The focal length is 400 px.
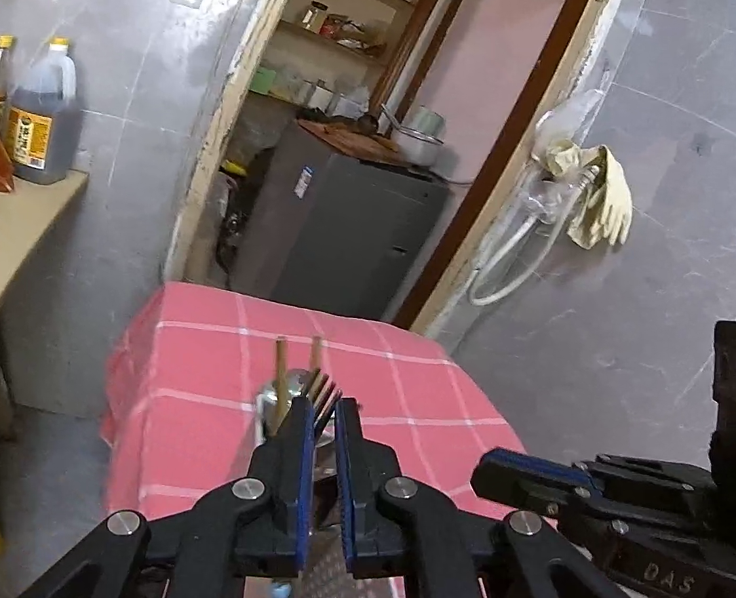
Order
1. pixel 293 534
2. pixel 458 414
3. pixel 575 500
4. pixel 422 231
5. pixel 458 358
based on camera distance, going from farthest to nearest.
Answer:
pixel 422 231, pixel 458 358, pixel 458 414, pixel 575 500, pixel 293 534

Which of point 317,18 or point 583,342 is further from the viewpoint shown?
point 317,18

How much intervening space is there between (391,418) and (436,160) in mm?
1222

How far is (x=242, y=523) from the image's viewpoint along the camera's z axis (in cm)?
6.7

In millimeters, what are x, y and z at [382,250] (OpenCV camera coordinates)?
(52, -168, 1411)

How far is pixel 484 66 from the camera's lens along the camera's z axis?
53.64 inches

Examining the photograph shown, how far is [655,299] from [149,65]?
3.566 feet

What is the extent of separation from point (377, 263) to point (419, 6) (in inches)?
54.61

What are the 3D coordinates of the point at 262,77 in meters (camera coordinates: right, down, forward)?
(-0.450, -1.006, 1.579)

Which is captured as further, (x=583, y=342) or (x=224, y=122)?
(x=583, y=342)

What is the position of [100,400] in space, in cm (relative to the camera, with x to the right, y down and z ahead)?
(-72.9, 28.2, 90.9)

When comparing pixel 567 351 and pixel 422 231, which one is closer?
pixel 567 351

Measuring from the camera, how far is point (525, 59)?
3.813ft

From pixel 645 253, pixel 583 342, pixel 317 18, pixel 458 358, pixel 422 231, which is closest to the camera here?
pixel 645 253

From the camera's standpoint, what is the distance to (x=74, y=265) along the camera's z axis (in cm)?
68.3

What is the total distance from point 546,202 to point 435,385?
0.571m

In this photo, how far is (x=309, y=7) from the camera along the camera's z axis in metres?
1.572

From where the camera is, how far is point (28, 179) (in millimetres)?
475

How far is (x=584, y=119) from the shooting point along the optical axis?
843 millimetres

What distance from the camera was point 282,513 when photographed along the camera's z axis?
71 millimetres

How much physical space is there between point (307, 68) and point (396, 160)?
946 mm

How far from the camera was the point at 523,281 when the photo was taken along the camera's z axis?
1.036 meters

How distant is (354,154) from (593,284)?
2.527ft
